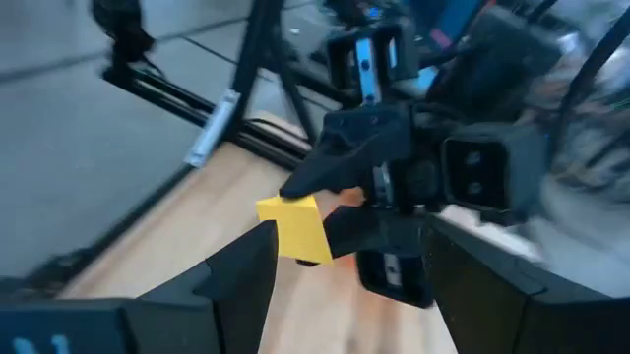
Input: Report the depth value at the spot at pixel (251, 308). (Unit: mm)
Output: 78 millimetres.
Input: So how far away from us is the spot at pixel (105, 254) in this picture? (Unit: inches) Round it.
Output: 15 inches.
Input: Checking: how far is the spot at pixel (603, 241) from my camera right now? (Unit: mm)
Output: 3502 millimetres.
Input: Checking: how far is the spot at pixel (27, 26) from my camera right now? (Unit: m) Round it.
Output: 2.15 metres.
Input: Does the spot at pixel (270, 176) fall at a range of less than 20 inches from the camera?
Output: Nope.
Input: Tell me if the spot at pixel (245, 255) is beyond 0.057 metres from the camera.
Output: Yep.
